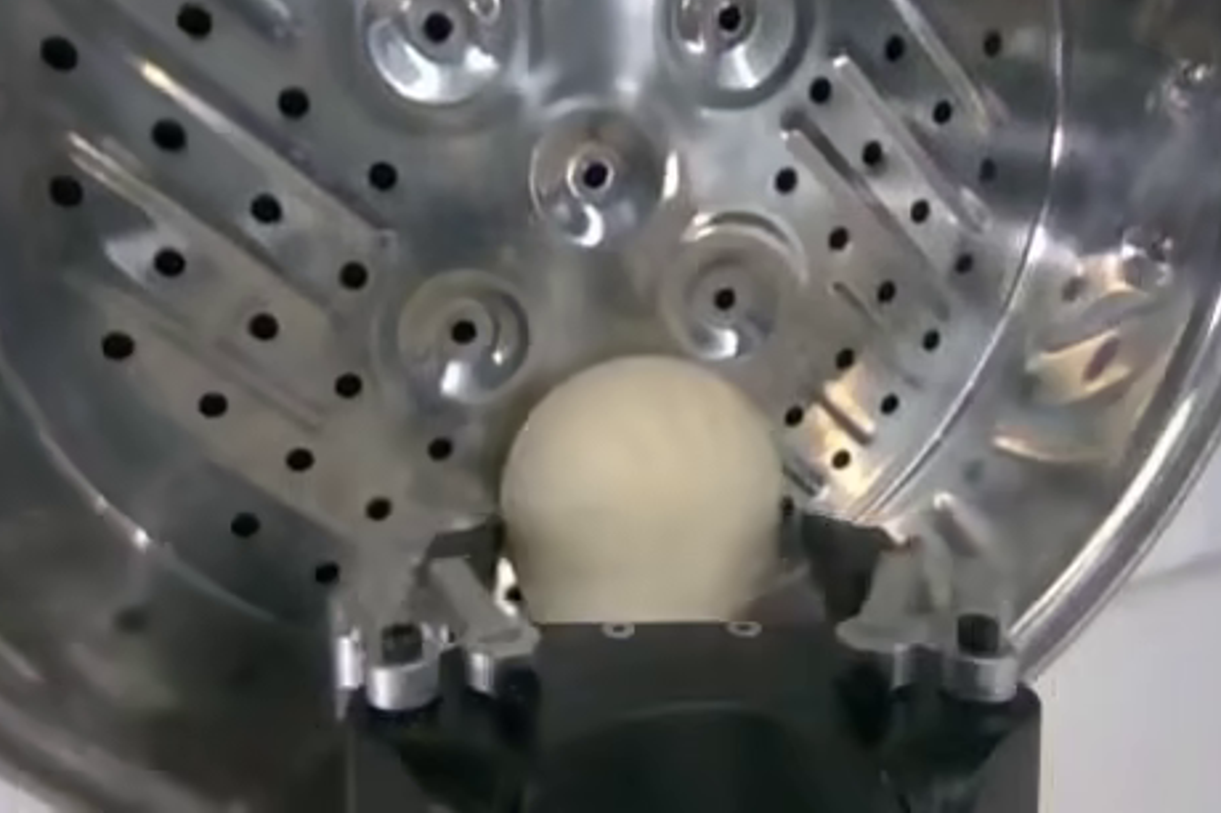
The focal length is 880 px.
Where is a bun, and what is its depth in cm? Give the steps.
Location: (646, 487)
Opposite edges: (505, 490), (784, 490)
Size in pixels = 784 - 505 = 279 px
Physical size ~ 7.4 cm
Depth = focal length * physical size / size in pixels = 880 * 7.4 / 279 = 23.3 cm
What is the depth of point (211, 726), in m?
0.181
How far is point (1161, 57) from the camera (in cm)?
21.8
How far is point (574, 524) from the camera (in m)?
0.224
